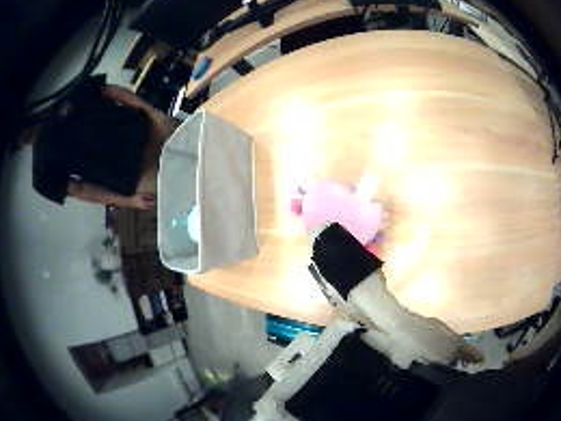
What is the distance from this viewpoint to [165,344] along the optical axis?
1682mm

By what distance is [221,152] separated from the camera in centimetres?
32.7

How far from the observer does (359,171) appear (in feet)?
0.92

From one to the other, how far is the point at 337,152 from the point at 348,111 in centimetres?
9.6

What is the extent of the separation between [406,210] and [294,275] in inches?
10.03

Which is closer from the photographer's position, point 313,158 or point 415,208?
point 415,208

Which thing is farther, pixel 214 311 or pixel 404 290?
pixel 214 311

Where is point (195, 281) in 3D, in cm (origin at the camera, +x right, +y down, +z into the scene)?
(-32.9, 26.6, 54.7)

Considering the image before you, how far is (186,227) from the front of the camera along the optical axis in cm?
45.4

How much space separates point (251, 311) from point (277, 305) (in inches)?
50.14

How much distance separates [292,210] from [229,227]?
0.13 metres

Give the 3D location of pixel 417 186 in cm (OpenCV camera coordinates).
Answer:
(23.1, -4.5, 22.2)

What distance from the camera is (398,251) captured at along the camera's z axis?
0.23 meters

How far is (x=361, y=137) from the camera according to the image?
0.915ft

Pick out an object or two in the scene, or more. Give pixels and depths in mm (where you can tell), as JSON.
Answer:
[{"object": "pink soft toy", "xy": [337, 208], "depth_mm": 227}, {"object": "grey open container", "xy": [206, 182], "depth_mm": 288}, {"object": "wooden table", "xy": [464, 143]}]

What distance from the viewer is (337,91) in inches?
12.07

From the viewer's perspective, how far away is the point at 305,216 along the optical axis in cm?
25.1

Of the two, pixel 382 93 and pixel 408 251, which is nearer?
pixel 408 251
